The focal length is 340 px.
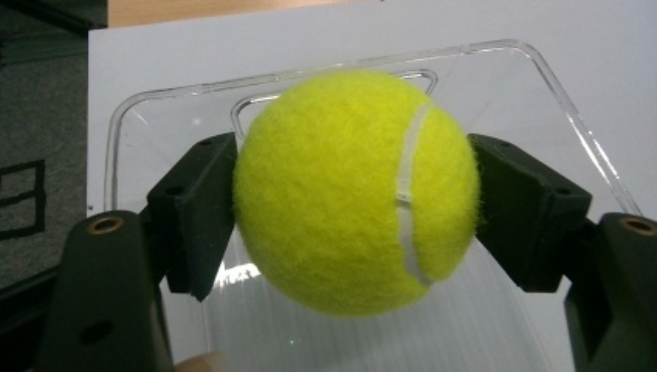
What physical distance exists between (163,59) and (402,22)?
0.534 ft

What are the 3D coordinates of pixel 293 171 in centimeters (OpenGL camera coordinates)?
(-0.8, 0.3, -8.1)

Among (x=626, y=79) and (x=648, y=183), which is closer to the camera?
(x=648, y=183)

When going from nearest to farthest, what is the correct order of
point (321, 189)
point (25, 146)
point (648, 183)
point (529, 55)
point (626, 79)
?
point (321, 189)
point (529, 55)
point (648, 183)
point (626, 79)
point (25, 146)

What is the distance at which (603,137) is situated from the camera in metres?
0.21

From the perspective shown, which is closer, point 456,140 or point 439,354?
point 456,140

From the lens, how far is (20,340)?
64mm

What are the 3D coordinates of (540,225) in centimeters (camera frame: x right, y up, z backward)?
(5.0, -0.9, -7.8)

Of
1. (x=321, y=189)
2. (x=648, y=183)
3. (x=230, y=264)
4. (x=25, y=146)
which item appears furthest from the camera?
(x=25, y=146)

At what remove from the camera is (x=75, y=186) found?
0.80m

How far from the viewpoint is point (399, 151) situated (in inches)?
3.07

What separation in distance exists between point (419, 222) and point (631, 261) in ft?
0.13

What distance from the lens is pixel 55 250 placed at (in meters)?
0.74

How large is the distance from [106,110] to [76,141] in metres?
0.82

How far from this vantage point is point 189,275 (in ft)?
0.26

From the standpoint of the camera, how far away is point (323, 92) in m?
0.09

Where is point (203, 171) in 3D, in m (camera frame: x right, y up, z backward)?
(-0.031, 0.004, -0.084)

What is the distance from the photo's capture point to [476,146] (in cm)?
10.0

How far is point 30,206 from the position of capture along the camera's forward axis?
77.5 cm

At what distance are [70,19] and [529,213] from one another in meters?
1.26

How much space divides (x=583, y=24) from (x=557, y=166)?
135mm

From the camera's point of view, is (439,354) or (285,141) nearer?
(285,141)
